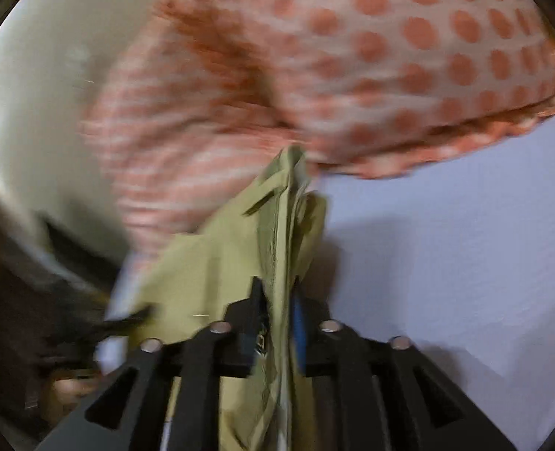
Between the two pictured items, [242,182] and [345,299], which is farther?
[242,182]

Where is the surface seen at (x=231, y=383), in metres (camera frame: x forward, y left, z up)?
(0.120, 0.030, -0.102)

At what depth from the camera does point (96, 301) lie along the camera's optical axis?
7.013 ft

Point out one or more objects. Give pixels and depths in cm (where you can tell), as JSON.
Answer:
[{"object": "dark floor", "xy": [24, 318]}, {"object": "pants", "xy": [221, 266], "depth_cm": 18.8}, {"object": "cream wall", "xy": [36, 114]}]

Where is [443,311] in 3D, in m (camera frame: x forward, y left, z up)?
(0.107, -0.104, -0.053)

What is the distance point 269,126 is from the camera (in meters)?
0.36

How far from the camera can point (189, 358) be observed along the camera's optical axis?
59mm

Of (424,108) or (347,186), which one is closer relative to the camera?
(424,108)

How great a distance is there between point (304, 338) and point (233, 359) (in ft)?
0.08

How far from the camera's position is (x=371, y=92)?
16.4cm

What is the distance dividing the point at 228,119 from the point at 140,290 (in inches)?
11.64

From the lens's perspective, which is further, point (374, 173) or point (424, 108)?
point (374, 173)

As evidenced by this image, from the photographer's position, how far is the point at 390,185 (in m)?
0.19

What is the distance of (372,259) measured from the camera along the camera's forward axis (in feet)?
0.54

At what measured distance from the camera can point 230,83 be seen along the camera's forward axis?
318 mm

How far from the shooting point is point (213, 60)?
285 mm

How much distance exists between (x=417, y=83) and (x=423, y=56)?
2.7 cm

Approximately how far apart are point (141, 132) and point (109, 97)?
0.13 metres
